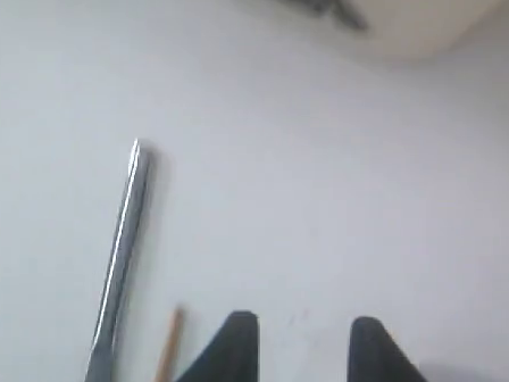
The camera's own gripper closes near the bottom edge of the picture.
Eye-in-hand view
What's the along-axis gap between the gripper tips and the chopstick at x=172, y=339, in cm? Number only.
15.0
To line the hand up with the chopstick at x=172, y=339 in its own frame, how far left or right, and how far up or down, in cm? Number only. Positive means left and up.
(6.8, -8.2)
